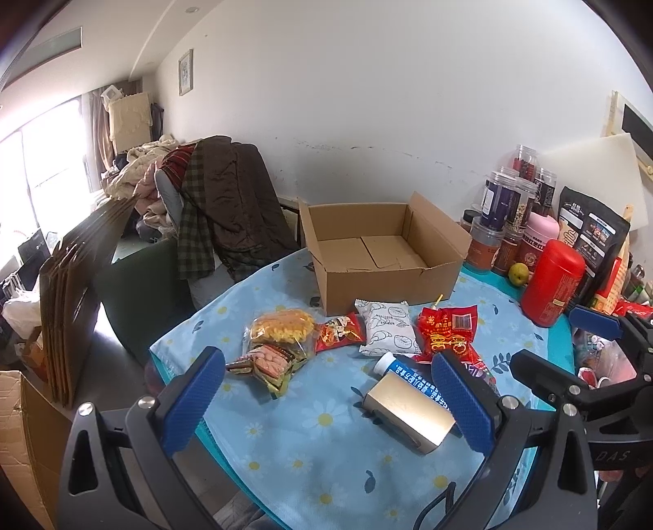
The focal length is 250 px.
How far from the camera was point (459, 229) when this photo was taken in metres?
0.386

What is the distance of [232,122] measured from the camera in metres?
1.168

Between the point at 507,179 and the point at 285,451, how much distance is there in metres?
0.566

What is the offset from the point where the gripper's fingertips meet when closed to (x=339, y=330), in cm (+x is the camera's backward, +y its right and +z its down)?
(-20.0, 1.9, 3.9)

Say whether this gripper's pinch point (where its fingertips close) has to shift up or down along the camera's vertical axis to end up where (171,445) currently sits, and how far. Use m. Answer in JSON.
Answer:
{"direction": "down", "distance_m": 0.020}

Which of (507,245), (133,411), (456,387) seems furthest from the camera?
(507,245)

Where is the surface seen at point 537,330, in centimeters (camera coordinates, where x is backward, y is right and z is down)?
(-34.2, 40.2, 10.3)

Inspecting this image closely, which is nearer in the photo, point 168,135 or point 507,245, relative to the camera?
point 507,245

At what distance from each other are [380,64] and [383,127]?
0.748ft

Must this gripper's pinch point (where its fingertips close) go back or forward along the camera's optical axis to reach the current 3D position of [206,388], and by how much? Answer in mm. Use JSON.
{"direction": "back", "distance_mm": 43}

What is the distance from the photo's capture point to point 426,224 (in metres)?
0.479

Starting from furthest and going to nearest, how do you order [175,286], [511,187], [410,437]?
[175,286] > [511,187] > [410,437]

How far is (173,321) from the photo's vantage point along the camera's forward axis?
0.991 meters

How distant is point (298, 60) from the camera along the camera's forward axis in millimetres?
728

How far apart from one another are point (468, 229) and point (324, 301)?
0.403 meters

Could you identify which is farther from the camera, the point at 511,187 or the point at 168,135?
the point at 168,135

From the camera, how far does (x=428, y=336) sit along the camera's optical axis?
12.56 inches

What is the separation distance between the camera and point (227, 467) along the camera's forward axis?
0.189 metres

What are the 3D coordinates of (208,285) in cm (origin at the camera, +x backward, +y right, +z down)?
(-80.8, -40.8, 3.6)

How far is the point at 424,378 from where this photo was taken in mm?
289

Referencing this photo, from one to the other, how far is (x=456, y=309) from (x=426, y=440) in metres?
0.181

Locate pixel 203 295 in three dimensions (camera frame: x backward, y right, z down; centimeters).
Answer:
(-79.7, -42.5, 6.9)

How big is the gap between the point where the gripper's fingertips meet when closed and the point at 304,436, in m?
0.174

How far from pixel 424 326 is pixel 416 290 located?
0.068 m

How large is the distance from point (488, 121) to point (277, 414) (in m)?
0.779

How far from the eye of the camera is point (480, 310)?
1.282 feet

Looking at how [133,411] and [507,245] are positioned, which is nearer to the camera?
[133,411]
